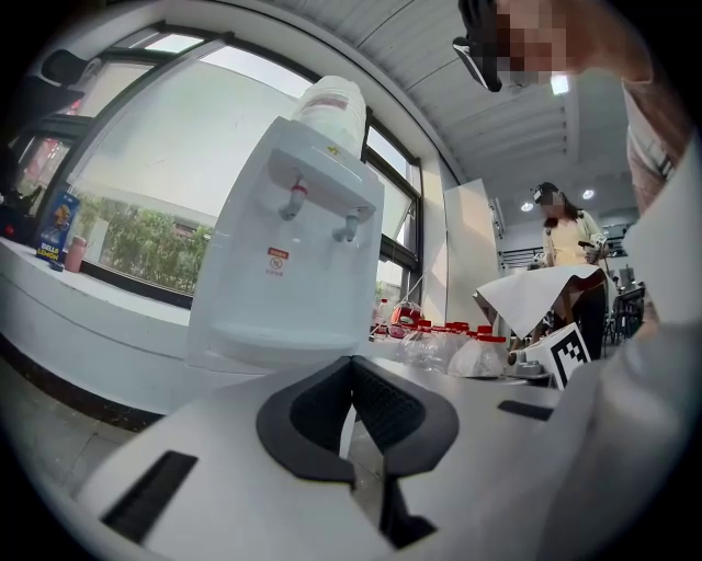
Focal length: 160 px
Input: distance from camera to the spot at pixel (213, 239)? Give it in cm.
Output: 17.3 cm
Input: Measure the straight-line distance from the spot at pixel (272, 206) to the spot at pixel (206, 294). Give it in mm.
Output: 165 mm
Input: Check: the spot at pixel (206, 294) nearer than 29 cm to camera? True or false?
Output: true
